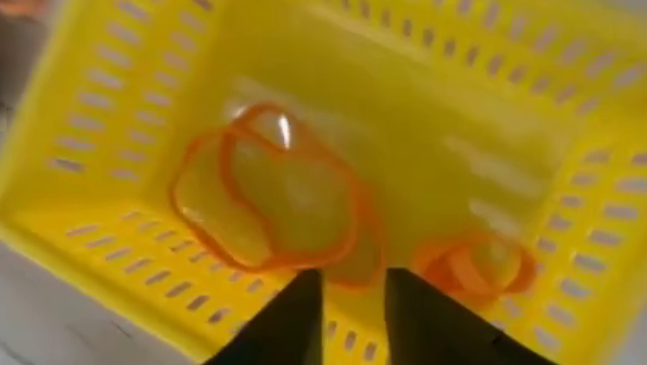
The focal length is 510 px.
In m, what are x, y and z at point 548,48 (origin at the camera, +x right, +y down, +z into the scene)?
(0.056, -0.033, 0.129)

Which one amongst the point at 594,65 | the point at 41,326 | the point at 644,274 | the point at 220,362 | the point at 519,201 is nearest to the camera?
the point at 220,362

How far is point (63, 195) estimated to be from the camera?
14.2cm

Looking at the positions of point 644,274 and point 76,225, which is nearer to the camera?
point 644,274

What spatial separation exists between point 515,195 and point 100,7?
0.426 ft

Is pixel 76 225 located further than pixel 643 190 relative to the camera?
Yes

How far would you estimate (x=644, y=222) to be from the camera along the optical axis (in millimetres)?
109

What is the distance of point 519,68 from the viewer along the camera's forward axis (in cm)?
14.6

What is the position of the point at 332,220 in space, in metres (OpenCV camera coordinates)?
(0.003, 0.013, 0.168)

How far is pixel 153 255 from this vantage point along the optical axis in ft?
0.462

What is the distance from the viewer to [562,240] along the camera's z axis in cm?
13.8

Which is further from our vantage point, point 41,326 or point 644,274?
point 41,326

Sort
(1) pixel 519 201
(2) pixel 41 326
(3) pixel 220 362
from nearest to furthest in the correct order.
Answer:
1. (3) pixel 220 362
2. (1) pixel 519 201
3. (2) pixel 41 326

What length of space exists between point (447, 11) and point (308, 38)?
0.050m

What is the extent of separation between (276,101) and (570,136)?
9.2 centimetres

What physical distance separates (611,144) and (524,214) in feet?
0.105

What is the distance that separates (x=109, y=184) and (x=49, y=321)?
3.02 inches

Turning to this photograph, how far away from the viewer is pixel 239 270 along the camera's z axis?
0.154 m

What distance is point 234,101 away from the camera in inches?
6.83

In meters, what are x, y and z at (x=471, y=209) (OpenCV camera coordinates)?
(0.046, 0.009, 0.161)

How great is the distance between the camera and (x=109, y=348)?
0.619 ft

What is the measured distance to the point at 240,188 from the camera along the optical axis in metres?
0.173
